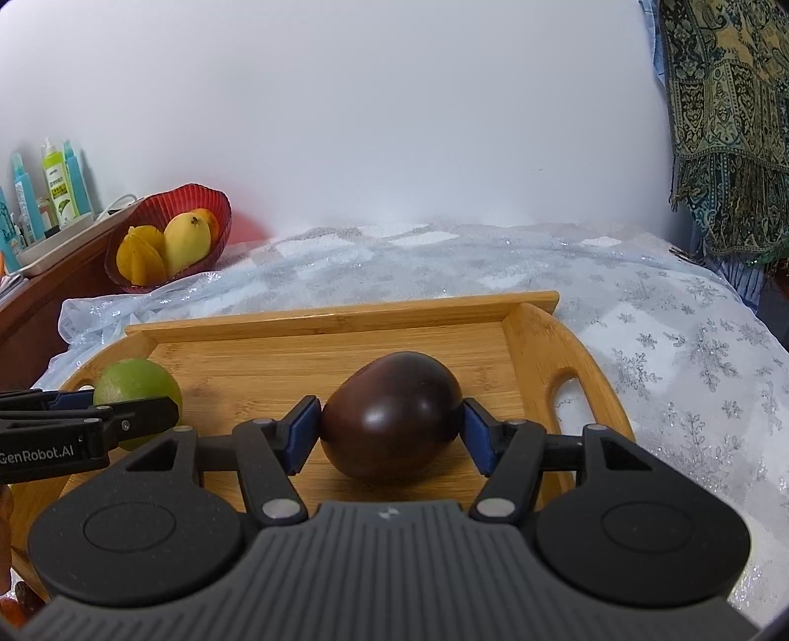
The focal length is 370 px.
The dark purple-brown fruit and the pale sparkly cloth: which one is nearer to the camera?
the dark purple-brown fruit
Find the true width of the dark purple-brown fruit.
5.8 centimeters
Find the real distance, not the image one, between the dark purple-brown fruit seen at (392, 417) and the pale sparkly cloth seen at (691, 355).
23.7 centimeters
